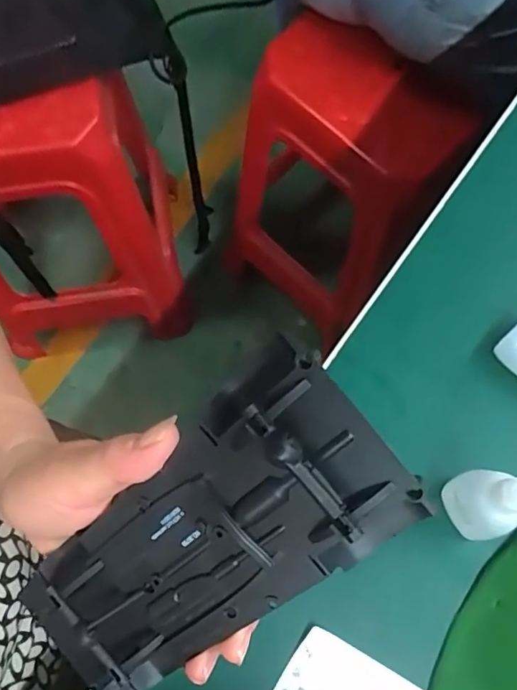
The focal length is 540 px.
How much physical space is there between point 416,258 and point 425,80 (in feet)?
1.472

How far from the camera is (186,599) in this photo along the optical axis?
19.3 centimetres

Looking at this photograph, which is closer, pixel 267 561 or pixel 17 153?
pixel 267 561

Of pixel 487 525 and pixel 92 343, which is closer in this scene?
pixel 487 525

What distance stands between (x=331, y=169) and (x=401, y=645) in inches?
25.52

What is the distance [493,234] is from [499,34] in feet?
1.039

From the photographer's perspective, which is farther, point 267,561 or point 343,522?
point 267,561

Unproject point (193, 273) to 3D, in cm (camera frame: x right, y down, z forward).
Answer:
(-13.6, -12.3, 120.1)

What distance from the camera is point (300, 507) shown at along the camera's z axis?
171 millimetres

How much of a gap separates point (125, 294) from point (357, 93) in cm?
47.7

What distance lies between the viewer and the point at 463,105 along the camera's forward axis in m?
0.702

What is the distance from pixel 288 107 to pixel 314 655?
68.2cm

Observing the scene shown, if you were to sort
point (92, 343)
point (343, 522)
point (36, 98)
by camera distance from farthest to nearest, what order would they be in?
point (92, 343), point (36, 98), point (343, 522)

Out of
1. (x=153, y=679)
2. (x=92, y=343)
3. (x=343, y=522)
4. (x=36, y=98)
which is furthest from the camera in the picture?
(x=92, y=343)

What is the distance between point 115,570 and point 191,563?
0.038 m

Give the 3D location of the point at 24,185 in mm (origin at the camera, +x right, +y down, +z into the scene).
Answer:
(-305, -188, 770)

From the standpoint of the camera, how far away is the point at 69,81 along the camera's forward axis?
0.731 m

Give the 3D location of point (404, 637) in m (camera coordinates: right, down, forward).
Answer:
(0.080, 0.161, 0.263)

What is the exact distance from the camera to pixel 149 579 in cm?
19.9

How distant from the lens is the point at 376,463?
159mm

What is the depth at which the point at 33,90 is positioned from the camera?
733 mm

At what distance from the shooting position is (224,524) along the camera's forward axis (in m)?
0.180

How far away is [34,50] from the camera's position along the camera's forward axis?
0.718 meters
